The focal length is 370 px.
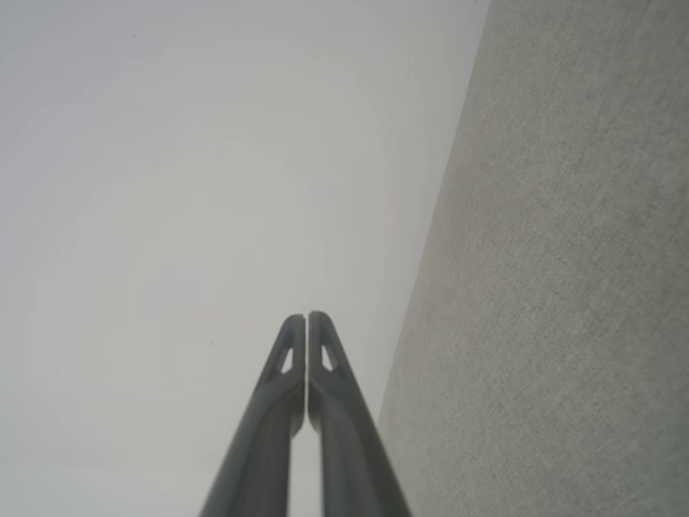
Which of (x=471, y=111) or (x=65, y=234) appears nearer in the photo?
(x=471, y=111)

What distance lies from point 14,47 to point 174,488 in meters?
0.902

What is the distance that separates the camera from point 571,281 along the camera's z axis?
19.2cm

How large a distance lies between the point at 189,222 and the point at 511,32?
453 millimetres

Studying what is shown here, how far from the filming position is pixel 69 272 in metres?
0.527

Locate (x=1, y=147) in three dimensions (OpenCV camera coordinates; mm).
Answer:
(-452, -149, 421)

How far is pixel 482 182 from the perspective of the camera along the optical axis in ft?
0.963

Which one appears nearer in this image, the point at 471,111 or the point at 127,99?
the point at 471,111

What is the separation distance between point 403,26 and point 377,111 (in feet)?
0.348

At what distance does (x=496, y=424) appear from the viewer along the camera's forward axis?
0.828ft

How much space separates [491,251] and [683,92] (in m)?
0.146

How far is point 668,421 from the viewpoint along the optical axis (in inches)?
5.58

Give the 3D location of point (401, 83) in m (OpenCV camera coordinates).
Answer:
(0.076, -0.236, 0.504)

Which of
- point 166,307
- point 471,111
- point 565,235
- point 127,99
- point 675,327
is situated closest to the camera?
point 675,327

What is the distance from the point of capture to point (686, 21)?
13.8cm

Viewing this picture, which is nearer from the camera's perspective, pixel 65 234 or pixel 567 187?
pixel 567 187

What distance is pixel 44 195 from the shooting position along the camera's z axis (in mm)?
466

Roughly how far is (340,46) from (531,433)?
18.21 inches

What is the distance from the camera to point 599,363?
0.570 ft

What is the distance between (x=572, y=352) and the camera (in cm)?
18.9

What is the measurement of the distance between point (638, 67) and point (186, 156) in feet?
1.574

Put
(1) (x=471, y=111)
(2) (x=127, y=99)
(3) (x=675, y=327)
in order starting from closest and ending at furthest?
(3) (x=675, y=327) → (1) (x=471, y=111) → (2) (x=127, y=99)

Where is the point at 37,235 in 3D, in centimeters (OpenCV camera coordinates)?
(-46.1, -3.5, 49.0)
